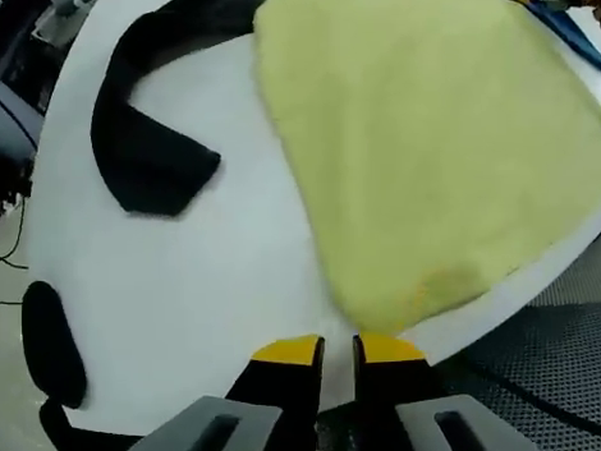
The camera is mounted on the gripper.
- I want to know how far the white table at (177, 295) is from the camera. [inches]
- Measured from the camera, the white table at (177, 295) is 5.6 in away.
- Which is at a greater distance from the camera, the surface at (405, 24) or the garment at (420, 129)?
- Between the surface at (405, 24) and the garment at (420, 129), the one lying at greater depth is the surface at (405, 24).
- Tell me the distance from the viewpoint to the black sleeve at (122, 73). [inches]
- The camera depth at the black sleeve at (122, 73) is 6.2 in.
